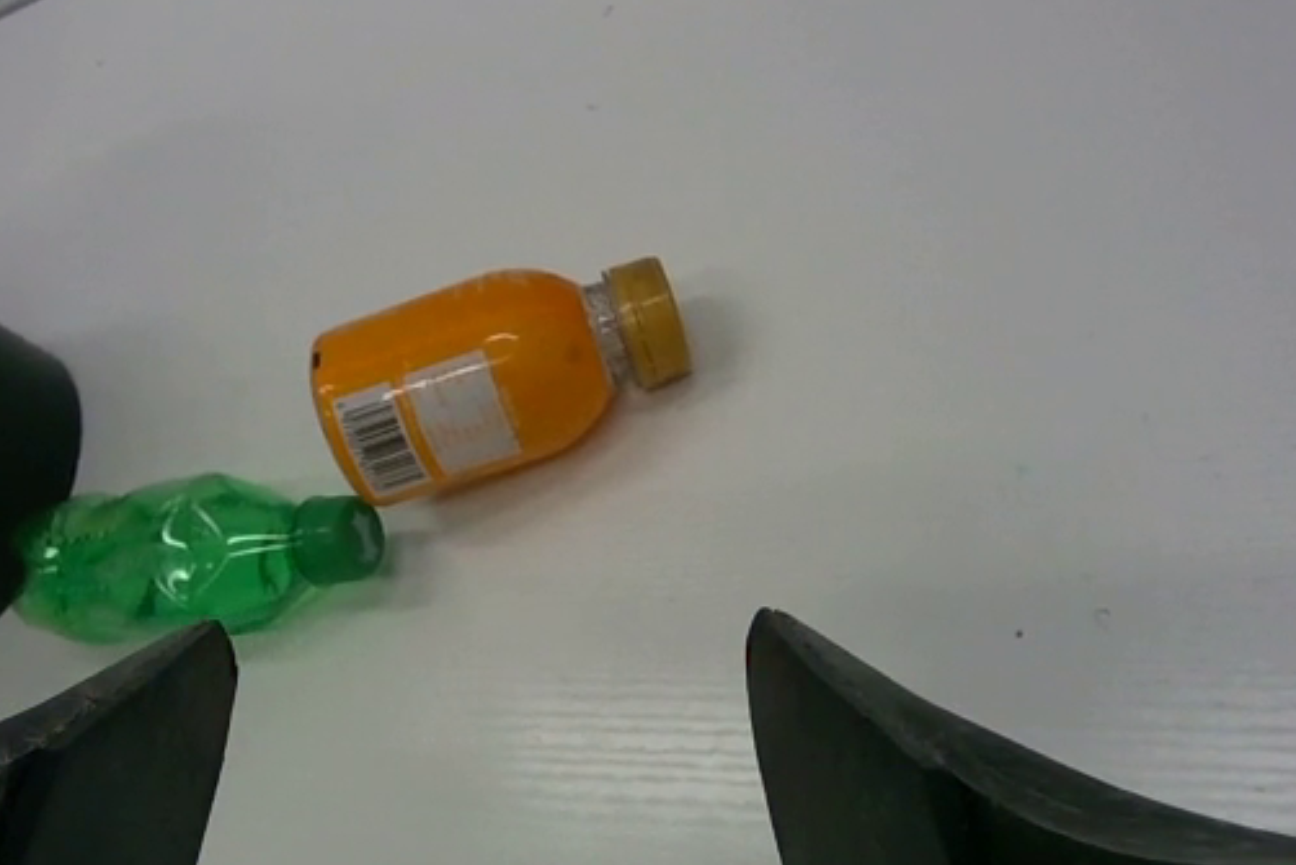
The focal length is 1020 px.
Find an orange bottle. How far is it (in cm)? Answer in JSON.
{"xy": [458, 386], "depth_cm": 31.6}
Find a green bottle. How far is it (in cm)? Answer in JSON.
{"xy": [171, 553], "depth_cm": 36.8}
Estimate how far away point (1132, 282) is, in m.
0.288
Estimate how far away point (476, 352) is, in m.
0.316
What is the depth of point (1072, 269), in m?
0.298
